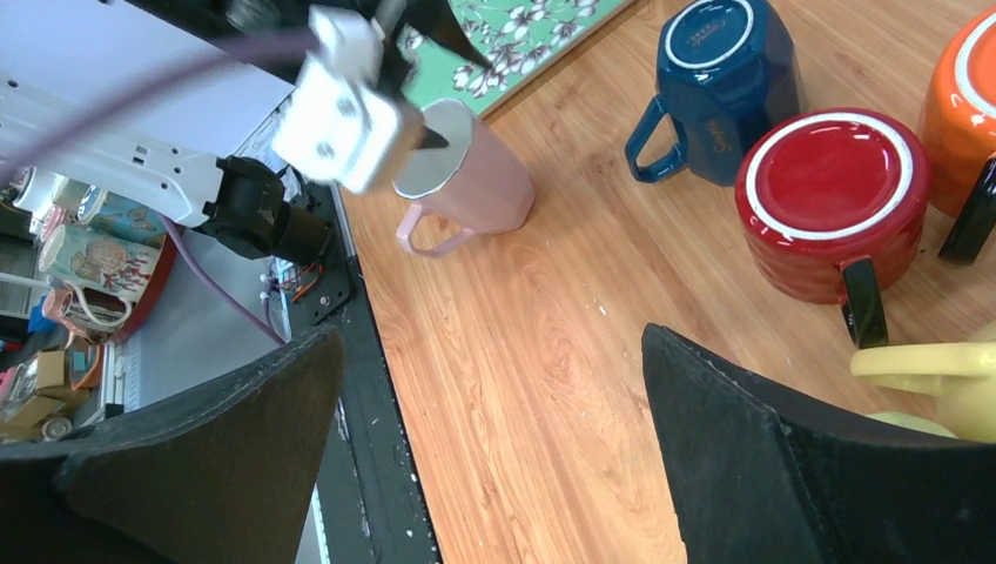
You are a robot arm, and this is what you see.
Distance from the end of the fingers to the yellow mug located at (946, 370), please.
The fingertips are 0.204 meters from the yellow mug located at (946, 370).
Give the along-axis distance from the fingertip plane to the handle located at (652, 173).
It's 0.221 meters.
Fingertips: closer than 0.13 meters to the red mug located at (835, 173)?
Nope
How far does the handle located at (652, 173) sit to either side of the jaws?
0.124 meters to the right, approximately.
